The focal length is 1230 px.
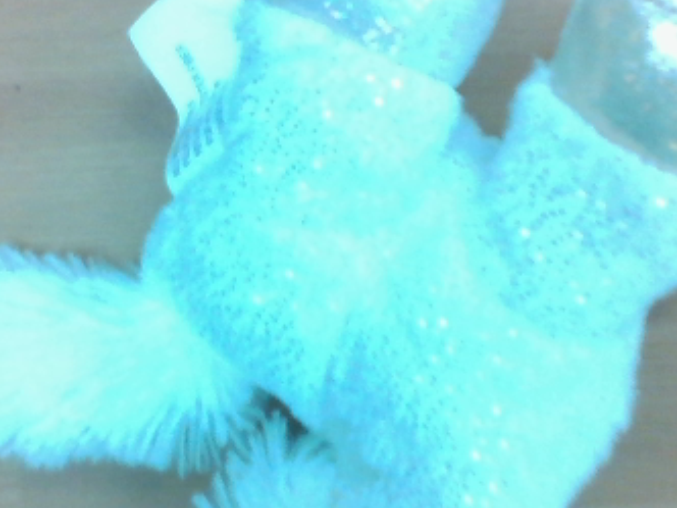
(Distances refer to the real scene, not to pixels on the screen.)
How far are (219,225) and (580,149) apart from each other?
66mm

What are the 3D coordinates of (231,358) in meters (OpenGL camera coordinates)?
(-0.021, -0.020, -0.238)

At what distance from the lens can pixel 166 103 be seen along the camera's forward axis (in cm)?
27.5

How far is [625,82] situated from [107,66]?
0.391 feet

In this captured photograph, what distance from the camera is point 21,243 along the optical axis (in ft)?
0.893

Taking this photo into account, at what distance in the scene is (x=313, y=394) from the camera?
0.231 m

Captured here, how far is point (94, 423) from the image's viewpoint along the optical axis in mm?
248

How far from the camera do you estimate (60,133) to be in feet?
0.899

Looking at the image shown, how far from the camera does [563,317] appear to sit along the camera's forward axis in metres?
0.220

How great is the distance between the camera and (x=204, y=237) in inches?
8.98

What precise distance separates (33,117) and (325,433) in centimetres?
10.0

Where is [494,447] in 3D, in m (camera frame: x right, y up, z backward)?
(0.028, -0.034, -0.220)

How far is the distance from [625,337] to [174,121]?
0.362 ft

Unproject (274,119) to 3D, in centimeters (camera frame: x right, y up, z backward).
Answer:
(-1.2, 2.4, -22.3)

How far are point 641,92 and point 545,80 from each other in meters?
0.020

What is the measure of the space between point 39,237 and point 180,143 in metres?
0.051

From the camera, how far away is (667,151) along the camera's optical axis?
0.212 metres

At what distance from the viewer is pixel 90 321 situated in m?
0.244
